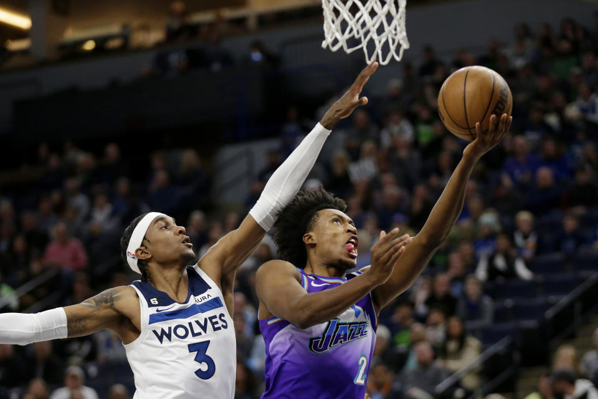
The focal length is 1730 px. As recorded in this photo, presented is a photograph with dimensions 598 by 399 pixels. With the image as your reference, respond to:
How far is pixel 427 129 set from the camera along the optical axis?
2507 centimetres

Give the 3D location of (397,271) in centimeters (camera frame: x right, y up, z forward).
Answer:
(47, -34, 828)

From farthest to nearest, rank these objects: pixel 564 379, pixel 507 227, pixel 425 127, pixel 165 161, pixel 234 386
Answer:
pixel 165 161
pixel 425 127
pixel 507 227
pixel 564 379
pixel 234 386

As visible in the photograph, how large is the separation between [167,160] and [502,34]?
6243 mm

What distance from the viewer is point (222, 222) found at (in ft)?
89.6

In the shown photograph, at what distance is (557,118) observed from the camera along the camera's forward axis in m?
23.3

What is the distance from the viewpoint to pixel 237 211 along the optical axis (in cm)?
2832

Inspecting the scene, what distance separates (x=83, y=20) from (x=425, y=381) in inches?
973

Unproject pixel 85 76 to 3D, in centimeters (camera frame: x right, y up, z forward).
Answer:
(-452, 261, 3657)

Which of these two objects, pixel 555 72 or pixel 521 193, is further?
pixel 555 72

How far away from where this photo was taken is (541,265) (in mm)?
19109

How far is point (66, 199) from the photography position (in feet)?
96.3

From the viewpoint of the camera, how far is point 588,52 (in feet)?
83.2

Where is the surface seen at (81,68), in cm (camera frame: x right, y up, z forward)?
(-462, 277, 3666)

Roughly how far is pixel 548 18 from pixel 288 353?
73.9ft

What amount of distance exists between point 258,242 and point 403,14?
7.26 feet

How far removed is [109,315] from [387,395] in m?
8.40

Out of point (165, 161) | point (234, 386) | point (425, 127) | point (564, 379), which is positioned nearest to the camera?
point (234, 386)

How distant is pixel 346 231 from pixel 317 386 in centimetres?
87

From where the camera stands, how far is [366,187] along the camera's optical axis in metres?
22.9

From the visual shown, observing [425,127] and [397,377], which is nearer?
[397,377]

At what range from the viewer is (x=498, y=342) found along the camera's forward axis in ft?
57.3

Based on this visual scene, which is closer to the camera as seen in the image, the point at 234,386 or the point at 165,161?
the point at 234,386
